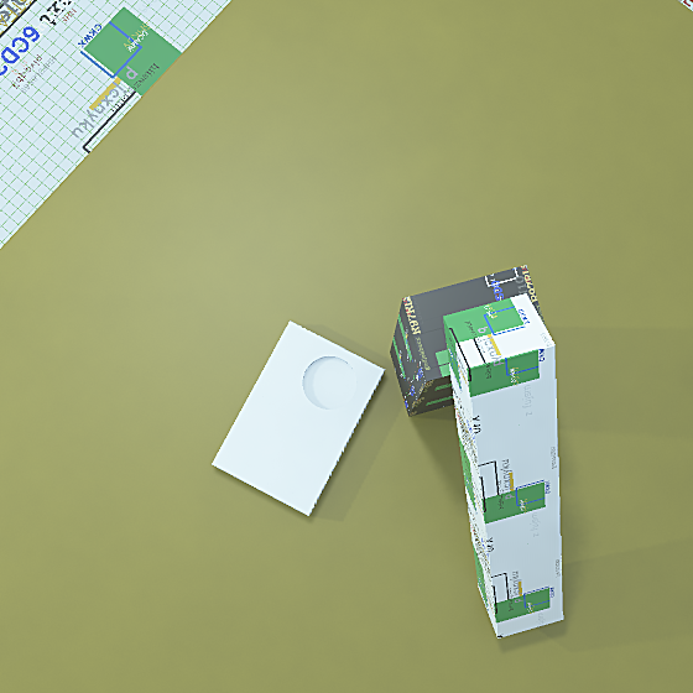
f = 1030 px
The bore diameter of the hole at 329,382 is 3.6 centimetres.
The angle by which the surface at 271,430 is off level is 0°.
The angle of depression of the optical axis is 79°.
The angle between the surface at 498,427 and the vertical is 37°.
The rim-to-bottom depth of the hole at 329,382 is 0.4 centimetres.
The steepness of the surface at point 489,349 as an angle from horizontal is 37°.
